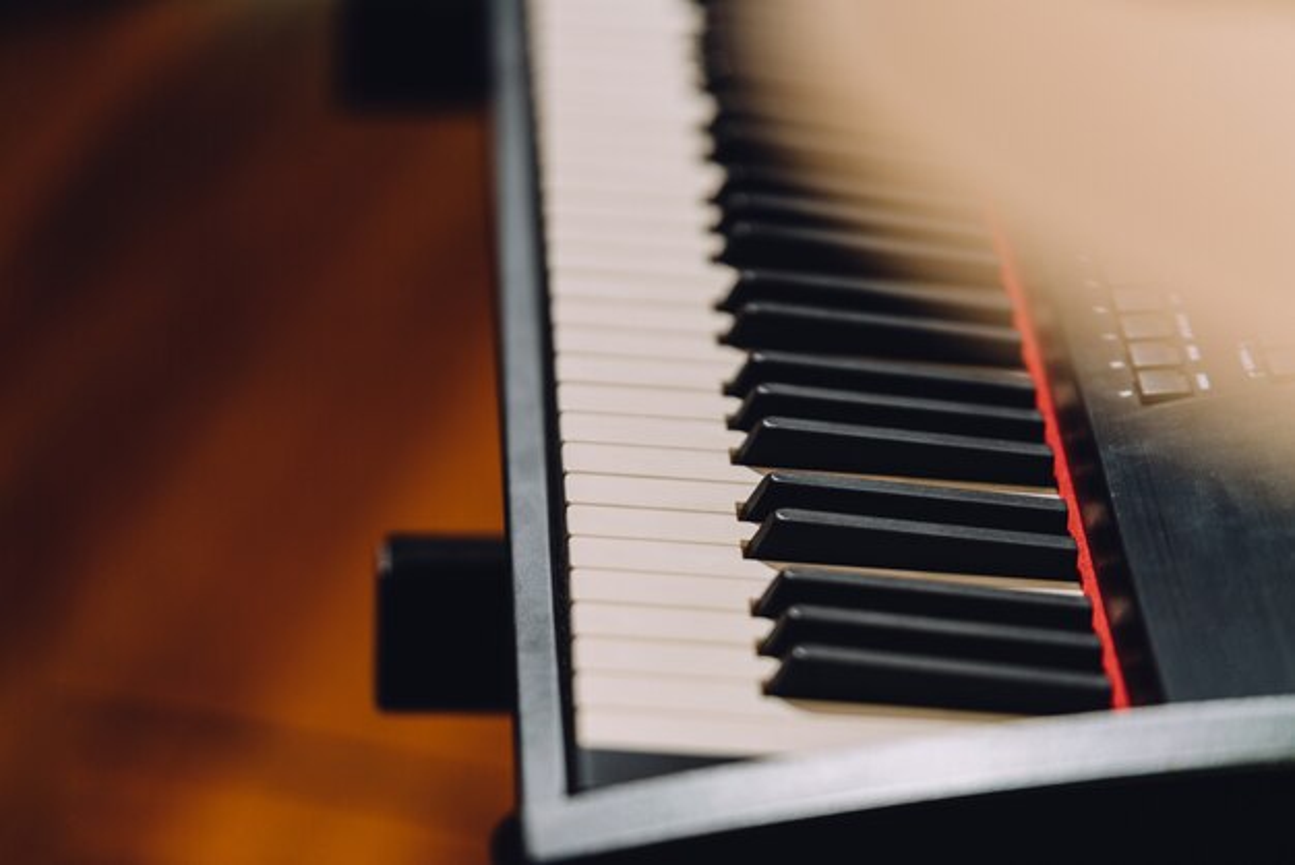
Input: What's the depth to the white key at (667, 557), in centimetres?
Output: Approx. 63.6 centimetres.
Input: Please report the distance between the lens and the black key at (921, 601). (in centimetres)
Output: Approx. 61.8 centimetres.
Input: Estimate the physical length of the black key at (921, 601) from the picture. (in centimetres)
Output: Approx. 8.5 centimetres.
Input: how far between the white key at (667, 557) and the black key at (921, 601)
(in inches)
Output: Approx. 2.8 inches.
